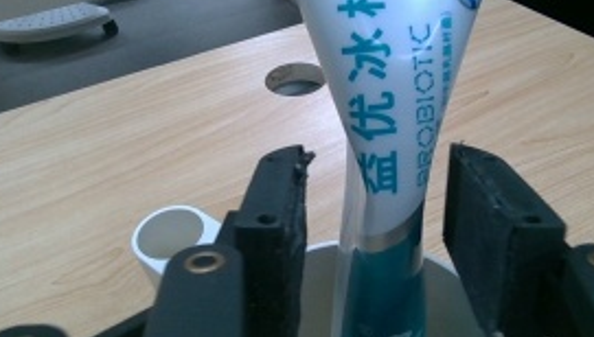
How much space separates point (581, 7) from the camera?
1.092m

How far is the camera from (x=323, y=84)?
1.227ft

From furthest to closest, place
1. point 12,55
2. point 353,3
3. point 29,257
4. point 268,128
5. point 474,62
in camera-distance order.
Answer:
1. point 12,55
2. point 474,62
3. point 268,128
4. point 29,257
5. point 353,3

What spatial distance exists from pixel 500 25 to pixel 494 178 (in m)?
0.389

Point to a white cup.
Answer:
[316,324]

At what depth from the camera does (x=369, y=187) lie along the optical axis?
0.271ft

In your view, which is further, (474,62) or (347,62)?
(474,62)

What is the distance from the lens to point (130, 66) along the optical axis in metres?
1.593

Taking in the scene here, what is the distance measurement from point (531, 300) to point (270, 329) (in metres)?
0.042

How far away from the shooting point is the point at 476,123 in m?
0.319

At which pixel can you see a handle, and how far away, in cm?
(169, 233), 14.7 cm

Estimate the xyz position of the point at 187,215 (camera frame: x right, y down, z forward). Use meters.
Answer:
(-0.033, 0.014, 0.146)

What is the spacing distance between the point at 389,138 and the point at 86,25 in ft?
6.084

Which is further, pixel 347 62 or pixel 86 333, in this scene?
pixel 86 333

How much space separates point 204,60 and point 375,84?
35.8cm

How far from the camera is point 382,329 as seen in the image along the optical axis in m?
0.088

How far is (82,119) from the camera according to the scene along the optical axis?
0.362 metres

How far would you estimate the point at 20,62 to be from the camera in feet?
5.500

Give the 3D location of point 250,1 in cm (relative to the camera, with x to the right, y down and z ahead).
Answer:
(-18.2, -67.4, 190.9)
